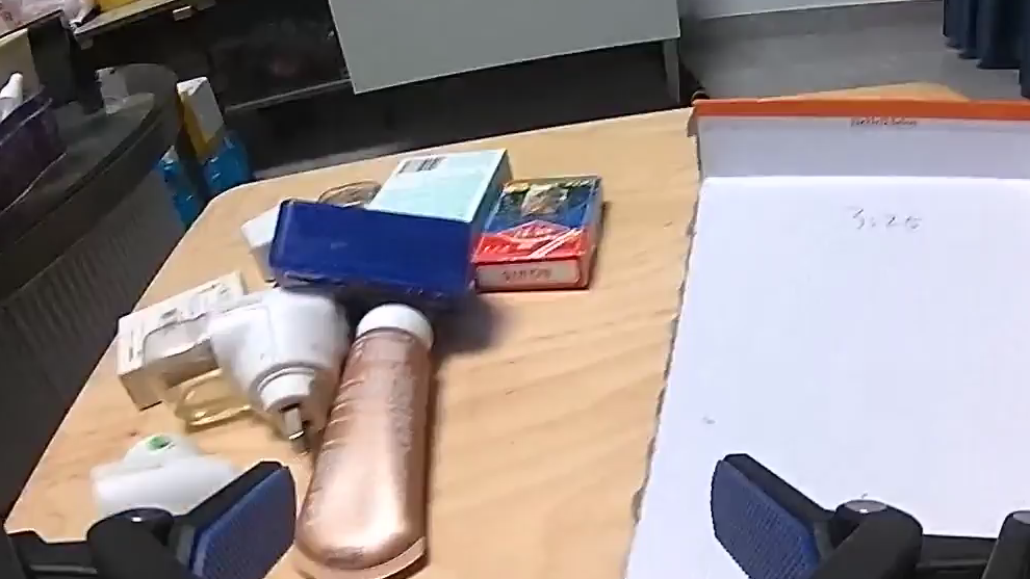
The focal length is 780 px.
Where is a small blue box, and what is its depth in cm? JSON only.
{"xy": [361, 252], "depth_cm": 33.3}
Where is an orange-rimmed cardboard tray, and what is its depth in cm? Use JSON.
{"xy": [940, 312], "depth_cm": 31.1}
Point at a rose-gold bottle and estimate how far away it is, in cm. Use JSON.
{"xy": [361, 528], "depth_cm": 26.3}
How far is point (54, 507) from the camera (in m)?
0.316
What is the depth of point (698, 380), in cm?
31.2
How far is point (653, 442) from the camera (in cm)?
29.1
